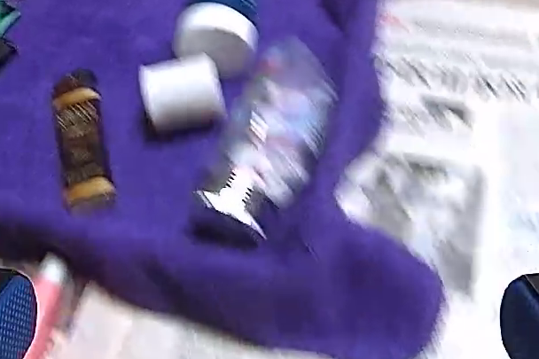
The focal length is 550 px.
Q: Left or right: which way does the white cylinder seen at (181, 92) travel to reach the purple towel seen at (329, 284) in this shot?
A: right
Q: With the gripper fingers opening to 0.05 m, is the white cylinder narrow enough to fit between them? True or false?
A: True
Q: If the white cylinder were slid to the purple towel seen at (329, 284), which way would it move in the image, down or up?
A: down
